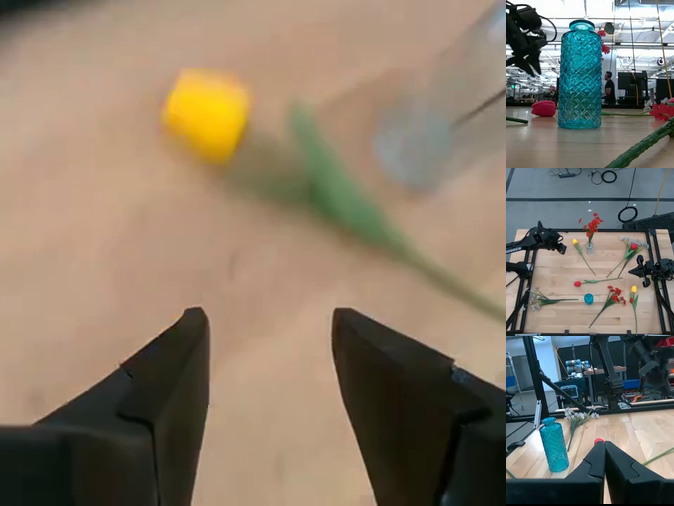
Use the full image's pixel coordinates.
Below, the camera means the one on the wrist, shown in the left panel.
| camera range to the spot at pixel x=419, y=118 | 0.261 metres. |
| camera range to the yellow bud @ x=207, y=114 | 0.224 metres. |
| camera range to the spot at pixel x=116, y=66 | 0.242 metres. |
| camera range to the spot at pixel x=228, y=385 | 0.222 metres. |
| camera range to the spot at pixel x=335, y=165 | 0.261 metres. |
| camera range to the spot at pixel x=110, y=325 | 0.213 metres. |
